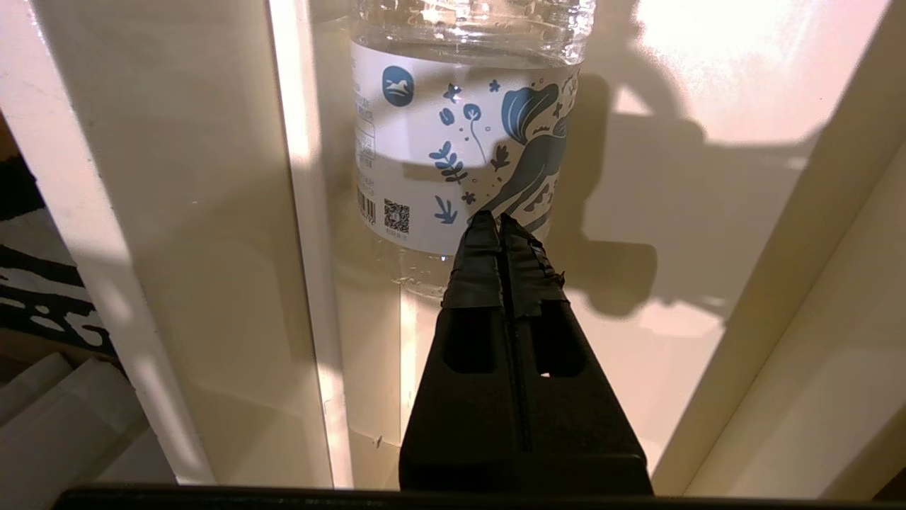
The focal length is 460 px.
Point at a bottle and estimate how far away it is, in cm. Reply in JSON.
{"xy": [467, 62], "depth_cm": 11.0}
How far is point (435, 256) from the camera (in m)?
0.14
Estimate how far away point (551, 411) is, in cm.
6.9
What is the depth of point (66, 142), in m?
0.08
